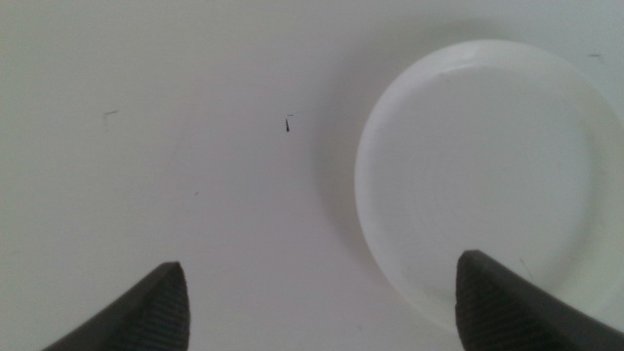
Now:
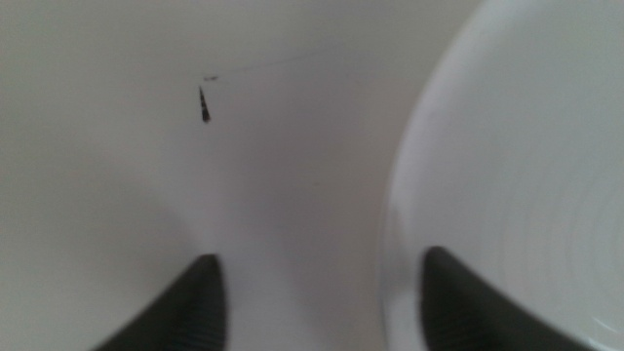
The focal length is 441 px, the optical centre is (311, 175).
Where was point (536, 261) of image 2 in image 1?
[446, 225]
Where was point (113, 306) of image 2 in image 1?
[242, 238]
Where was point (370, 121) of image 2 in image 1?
[359, 155]
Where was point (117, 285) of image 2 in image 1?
[244, 228]
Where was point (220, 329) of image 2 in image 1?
on the gripper
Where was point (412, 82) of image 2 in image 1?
[379, 138]
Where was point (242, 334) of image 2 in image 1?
[300, 254]
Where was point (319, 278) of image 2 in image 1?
[337, 229]
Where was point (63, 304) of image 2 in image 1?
[220, 236]
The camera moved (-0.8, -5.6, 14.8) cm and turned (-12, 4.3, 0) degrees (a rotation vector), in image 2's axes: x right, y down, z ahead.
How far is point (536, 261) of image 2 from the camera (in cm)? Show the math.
Same point in image 1: (446, 225)
Lens distortion: small
Corrected for the turn = (446, 225) rotated by (12, -4.3, 0) degrees = (410, 132)
Parallax in y = 132 − 261 = -129 px
Pixels from centre = 132 − 175 = -43 px
Depth = (focal length × move down − pixels from centre × move ahead) / parallax = (441 × (-5.6) − (-43) × 14.8) / (-129) = (-2469.6 − (-636.4)) / (-129) = -1833.2 / (-129) = 14.2 cm
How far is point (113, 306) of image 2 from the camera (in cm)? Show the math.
Same point in image 1: (242, 238)
Lens distortion: small
Corrected for the turn = (242, 238) rotated by (12, -4.3, 0) degrees = (208, 145)
Parallax in y = 145 − 306 = -161 px
Pixels from centre = 145 − 175 = -30 px
Depth = (focal length × move down − pixels from centre × move ahead) / parallax = (441 × (-5.6) − (-30) × 14.8) / (-161) = (-2469.6 − (-444)) / (-161) = -2025.6 / (-161) = 12.6 cm
